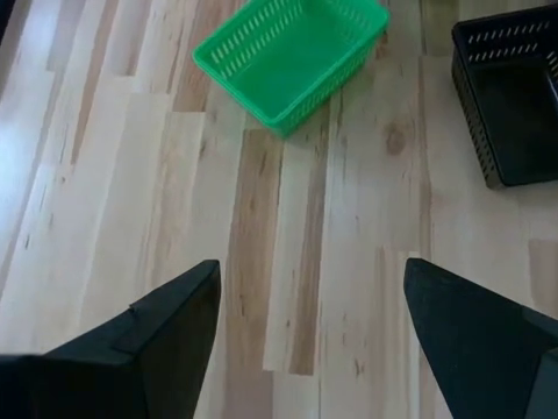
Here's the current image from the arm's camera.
<question>Hey, is the hand aimed at the green basket at pixel (283, 54) to within about 3.5 cm?</question>
<answer>no</answer>
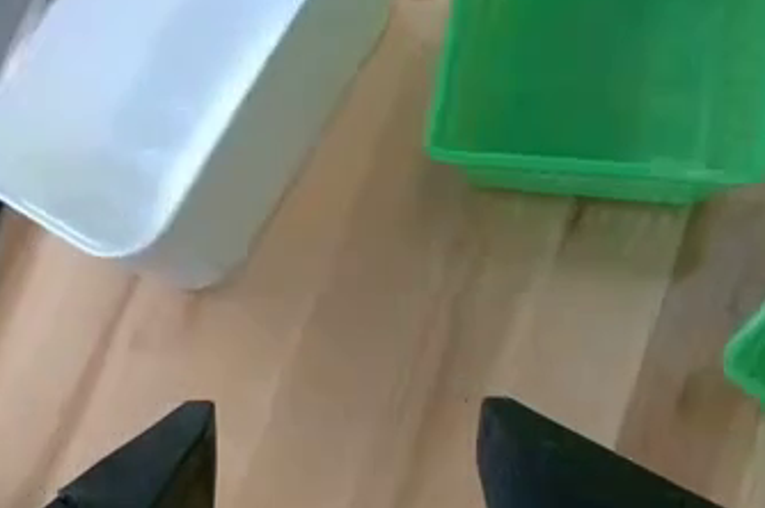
<question>Hey, is the hand aimed at the white basket at pixel (138, 131) to within about 5 cm?</question>
<answer>no</answer>
